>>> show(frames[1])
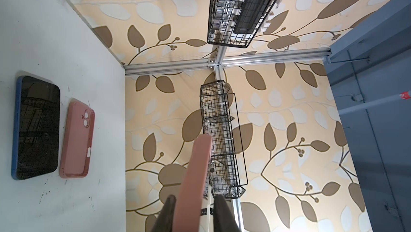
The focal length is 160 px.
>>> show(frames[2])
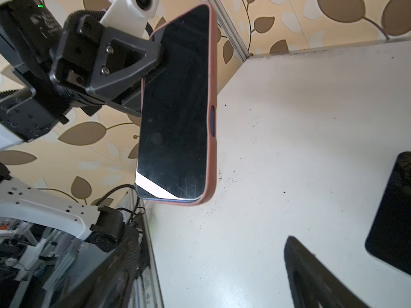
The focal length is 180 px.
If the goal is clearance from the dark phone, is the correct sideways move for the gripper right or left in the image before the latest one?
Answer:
Right
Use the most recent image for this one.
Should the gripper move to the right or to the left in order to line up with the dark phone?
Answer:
Right
